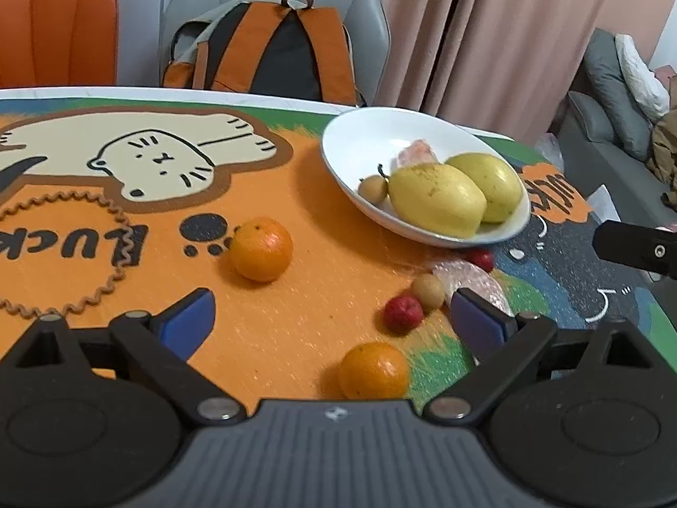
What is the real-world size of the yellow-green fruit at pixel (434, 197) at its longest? Approximately 7.8 cm.
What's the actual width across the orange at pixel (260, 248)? Approximately 4.0 cm.
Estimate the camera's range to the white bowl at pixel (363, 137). Approximately 39.7 cm.
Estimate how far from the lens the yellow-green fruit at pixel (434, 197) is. Approximately 28.5 cm.
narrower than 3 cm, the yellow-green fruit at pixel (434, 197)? No.
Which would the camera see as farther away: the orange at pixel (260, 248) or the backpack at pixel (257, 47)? The backpack.
